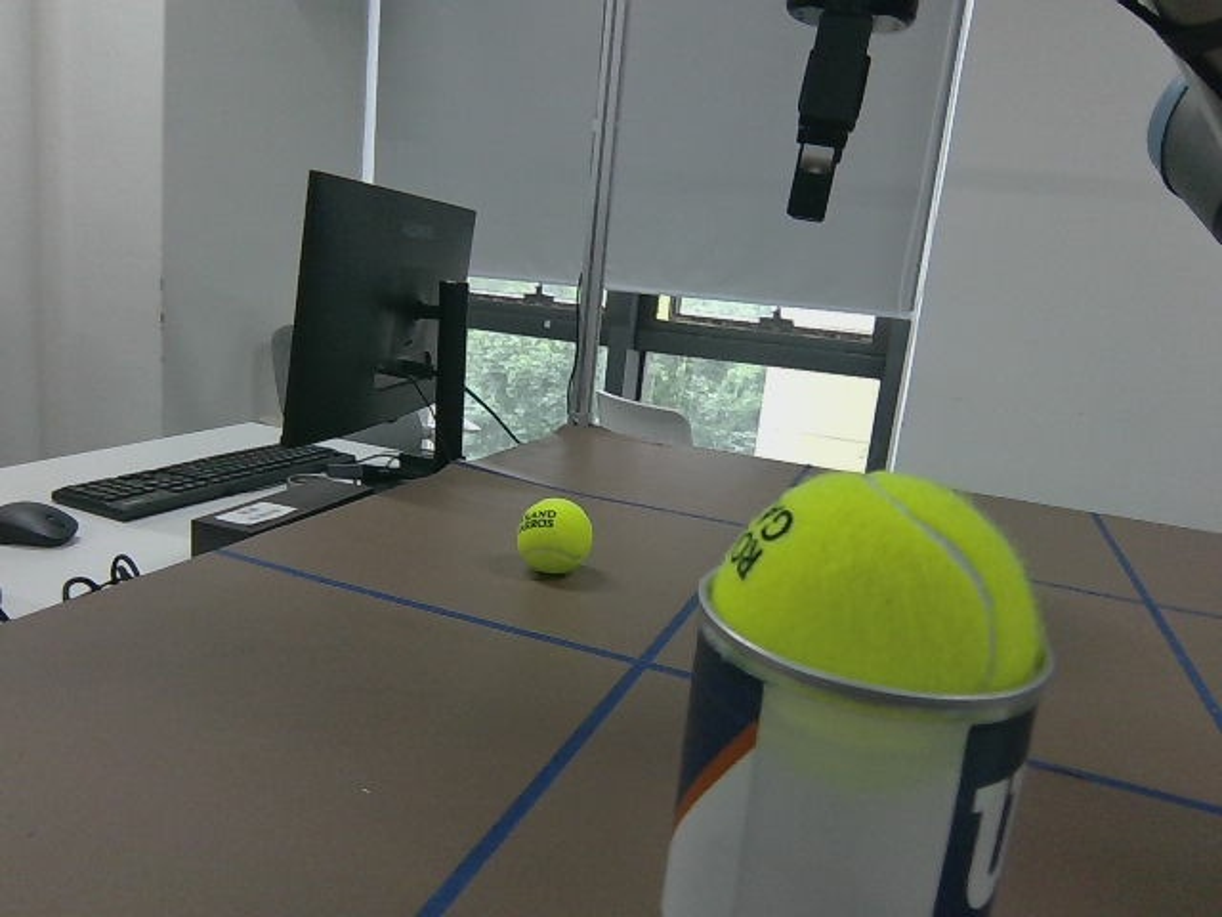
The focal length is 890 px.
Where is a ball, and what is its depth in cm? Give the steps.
Location: (871, 577)
Edge pixels: (736, 541), (1039, 617)
Size in pixels = √((1039 − 736)² + (617 − 541)²) = 312 px
Physical size ≈ 6.3 cm
Depth = focal length × physical size / size in pixels = 890 × 6.3 / 312 = 18.0 cm
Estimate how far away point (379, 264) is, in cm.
112.8
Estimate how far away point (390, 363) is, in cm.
121.7
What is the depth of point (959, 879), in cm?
17.3
